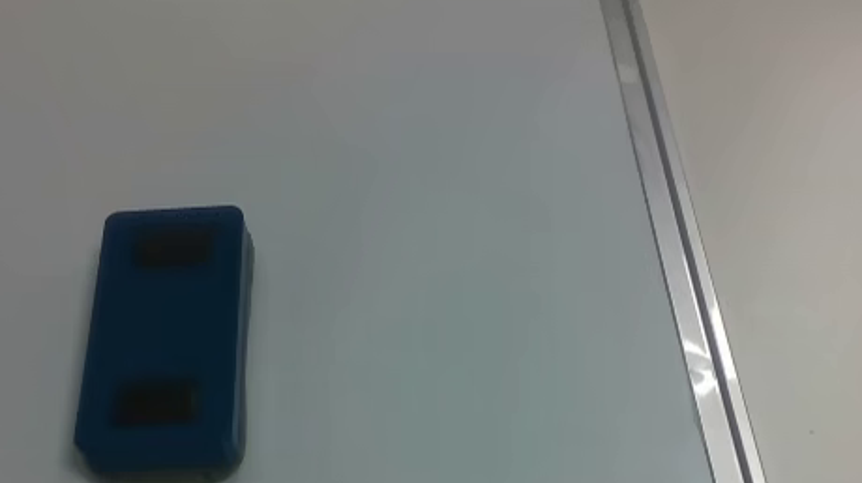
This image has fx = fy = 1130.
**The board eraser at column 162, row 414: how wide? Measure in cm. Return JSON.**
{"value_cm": 6}

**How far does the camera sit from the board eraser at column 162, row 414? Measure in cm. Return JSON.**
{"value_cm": 38}

